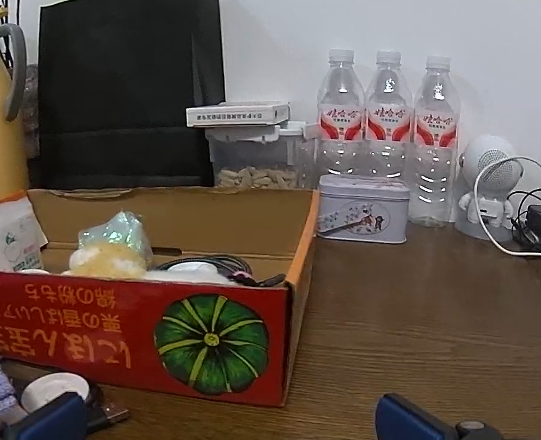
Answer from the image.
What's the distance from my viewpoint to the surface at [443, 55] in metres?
0.558

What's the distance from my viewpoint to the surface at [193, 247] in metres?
0.449

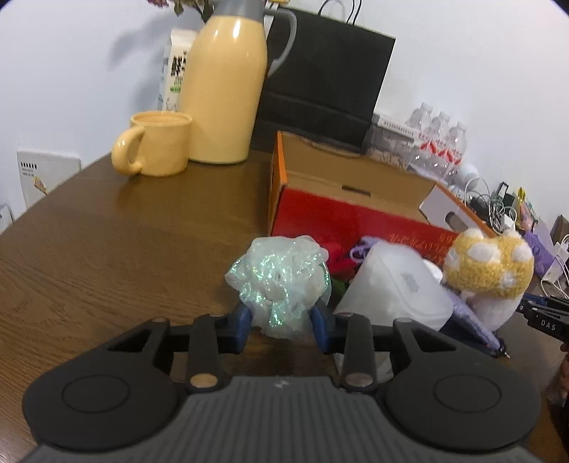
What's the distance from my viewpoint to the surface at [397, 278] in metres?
0.135

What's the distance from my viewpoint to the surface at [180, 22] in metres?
0.468

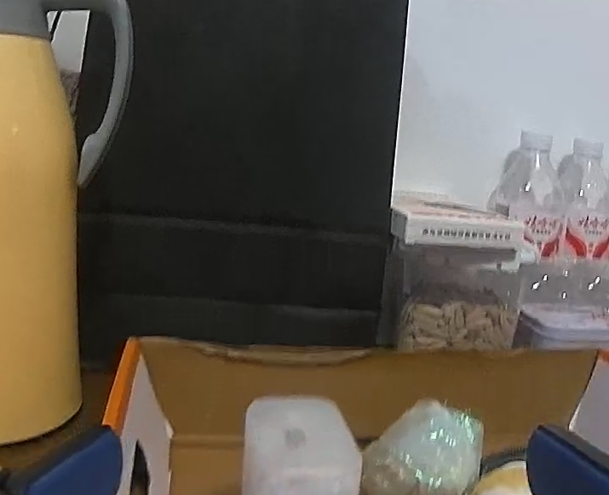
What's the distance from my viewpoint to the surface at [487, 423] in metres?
0.422

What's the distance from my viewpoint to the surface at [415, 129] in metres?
0.612

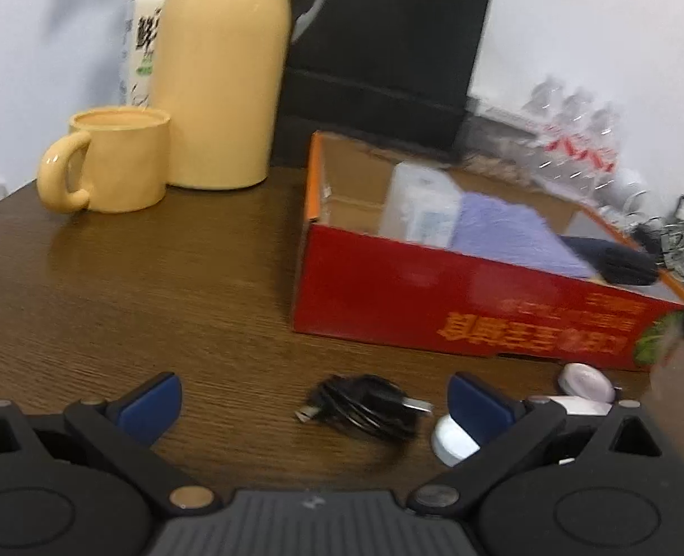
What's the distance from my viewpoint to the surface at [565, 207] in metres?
0.451

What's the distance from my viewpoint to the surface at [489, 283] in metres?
0.226

